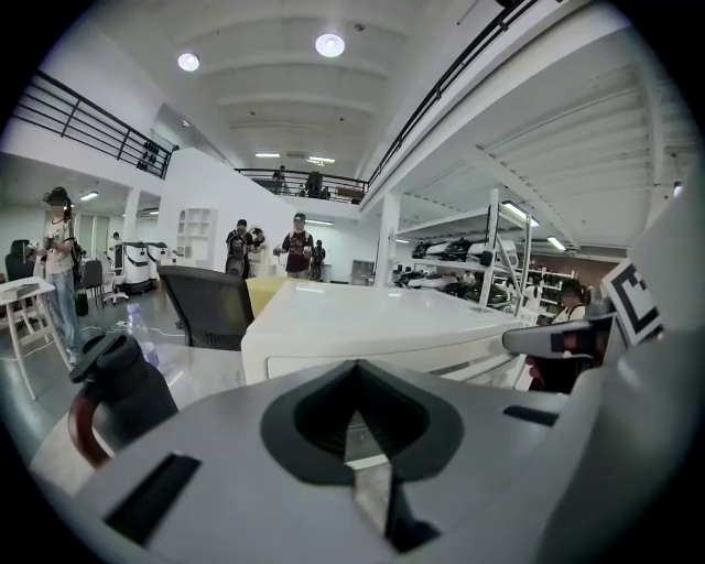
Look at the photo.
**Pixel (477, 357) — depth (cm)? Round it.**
18 centimetres.

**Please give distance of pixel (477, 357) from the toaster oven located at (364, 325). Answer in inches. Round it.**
7 inches.

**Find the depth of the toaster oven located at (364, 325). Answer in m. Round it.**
0.15 metres.

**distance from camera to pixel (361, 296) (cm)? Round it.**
27 centimetres.

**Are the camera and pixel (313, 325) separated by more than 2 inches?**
Yes.

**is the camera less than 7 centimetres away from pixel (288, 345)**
No.

